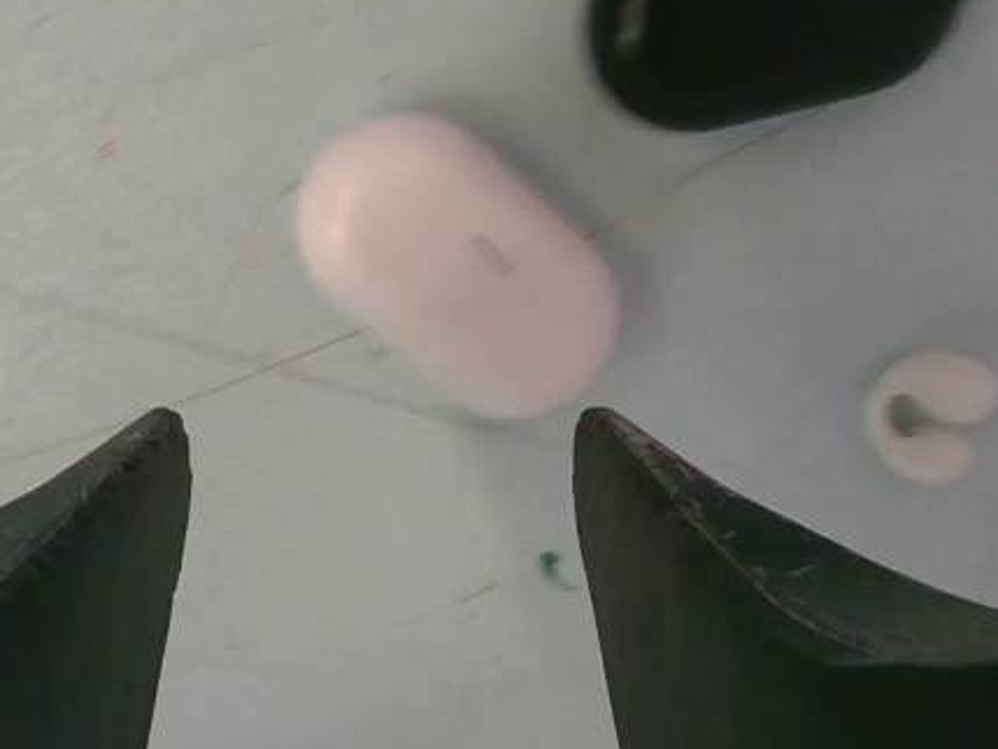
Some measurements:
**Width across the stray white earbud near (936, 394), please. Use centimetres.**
2.2 cm.

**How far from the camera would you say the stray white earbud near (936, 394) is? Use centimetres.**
20.9 cm.

